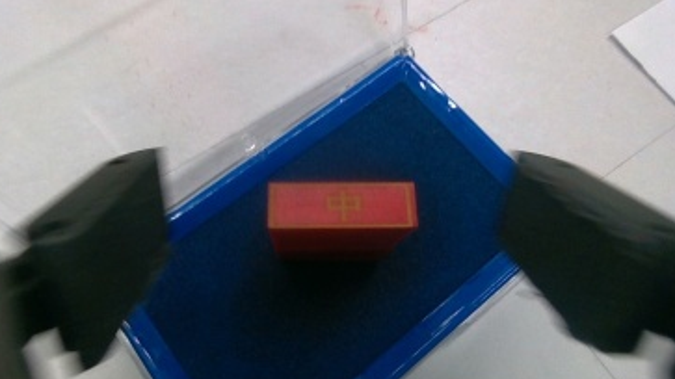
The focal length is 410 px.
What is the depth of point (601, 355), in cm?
13.3
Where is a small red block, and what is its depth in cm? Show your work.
Position in the image: (335, 220)
Edge pixels: (268, 220), (417, 220)
Apparent size = 417 - 268 = 149 px
True size ≈ 3.2 cm
Distance = focal length · true size / apparent size = 410 · 3.2 / 149 = 8.8 cm
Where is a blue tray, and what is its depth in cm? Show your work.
Position in the image: (276, 342)
Edge pixels: (253, 158), (403, 372)
Apparent size = √((403 - 253)² + (372 - 158)²) = 261 px
True size ≈ 8.1 cm
Distance = focal length · true size / apparent size = 410 · 8.1 / 261 = 12.7 cm
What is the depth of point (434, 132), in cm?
14.1
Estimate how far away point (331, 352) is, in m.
0.120
